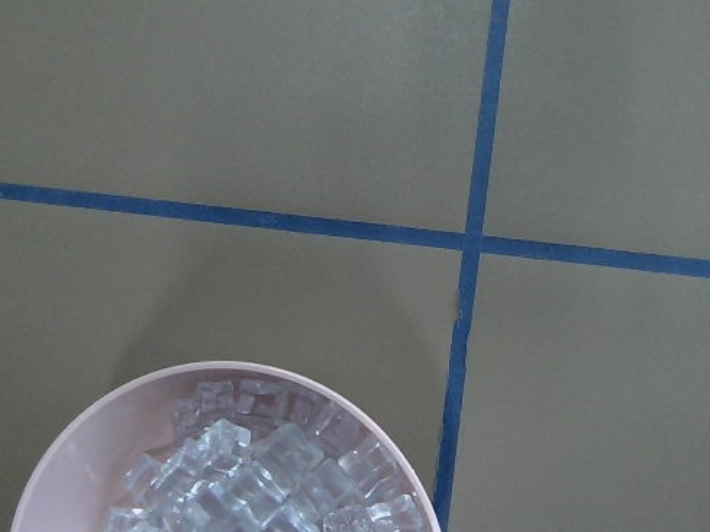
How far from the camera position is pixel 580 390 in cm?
37.8

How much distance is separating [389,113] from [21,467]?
12.12 inches

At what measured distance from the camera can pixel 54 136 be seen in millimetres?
417

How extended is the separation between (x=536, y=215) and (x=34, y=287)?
12.03 inches

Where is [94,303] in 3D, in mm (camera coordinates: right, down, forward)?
(-157, 23, 411)

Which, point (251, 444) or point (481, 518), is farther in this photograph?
point (481, 518)

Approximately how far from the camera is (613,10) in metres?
0.382

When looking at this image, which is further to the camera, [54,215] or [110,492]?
[54,215]

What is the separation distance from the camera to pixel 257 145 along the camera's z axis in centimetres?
40.3

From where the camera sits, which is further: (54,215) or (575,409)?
(54,215)

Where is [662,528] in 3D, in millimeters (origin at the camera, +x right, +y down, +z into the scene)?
(172, 147, 372)

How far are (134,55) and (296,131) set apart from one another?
0.112 meters

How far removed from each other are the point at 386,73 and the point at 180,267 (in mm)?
169

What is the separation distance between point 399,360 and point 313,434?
7.5 cm

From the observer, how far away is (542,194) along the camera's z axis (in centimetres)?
38.3

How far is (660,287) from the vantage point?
37.5 cm

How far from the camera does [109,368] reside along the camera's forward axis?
0.409 metres

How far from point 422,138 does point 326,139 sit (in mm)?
57

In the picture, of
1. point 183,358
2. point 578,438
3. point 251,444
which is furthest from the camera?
point 183,358

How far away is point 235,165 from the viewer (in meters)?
0.404

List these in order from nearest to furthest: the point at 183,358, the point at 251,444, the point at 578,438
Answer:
1. the point at 251,444
2. the point at 578,438
3. the point at 183,358

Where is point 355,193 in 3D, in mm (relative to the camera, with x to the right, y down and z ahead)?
(0, -43, 395)

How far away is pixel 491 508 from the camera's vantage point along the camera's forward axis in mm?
382
